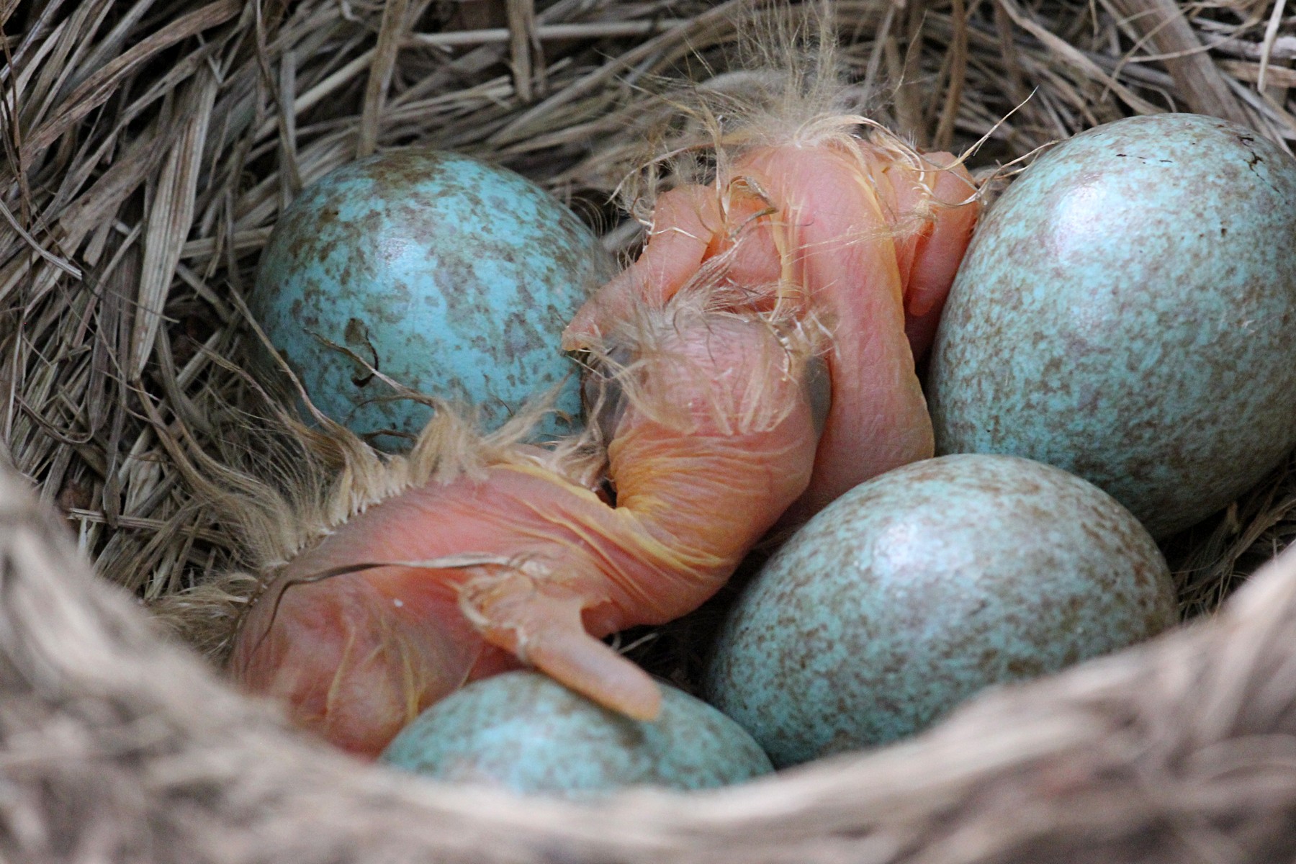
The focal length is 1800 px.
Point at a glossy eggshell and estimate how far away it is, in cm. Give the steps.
Pixel: (932, 603)
Opposite edges: (706, 684), (1142, 528)
Apparent size = sqrt((1142 - 706)^2 + (684 - 528)^2) = 463 px
Actual size: about 2.8 cm
Depth = focal length * actual size / apparent size = 1800 * 2.8 / 463 = 10.9 cm
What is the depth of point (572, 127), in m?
0.15
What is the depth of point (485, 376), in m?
0.13
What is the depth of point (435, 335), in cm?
12.6
